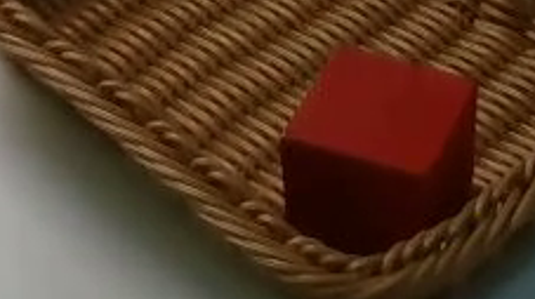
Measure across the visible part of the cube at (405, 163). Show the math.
Physical size ≈ 6.4 cm
Opposite edges: (285, 134), (473, 180)
Size in pixels = √((473 − 285)² + (180 − 134)²) = 194 px
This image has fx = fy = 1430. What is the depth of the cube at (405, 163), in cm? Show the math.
Distance from the camera = focal length × physical size ÷ size in pixels = 1430 × 6.4 ÷ 194 = 47.2 cm
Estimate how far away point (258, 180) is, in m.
0.506
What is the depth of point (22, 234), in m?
0.499
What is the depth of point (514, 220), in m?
0.422
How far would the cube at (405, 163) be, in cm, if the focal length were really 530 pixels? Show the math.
Distance from the camera = focal length × physical size ÷ size in pixels = 530 × 6.4 ÷ 194 = 17.5 cm
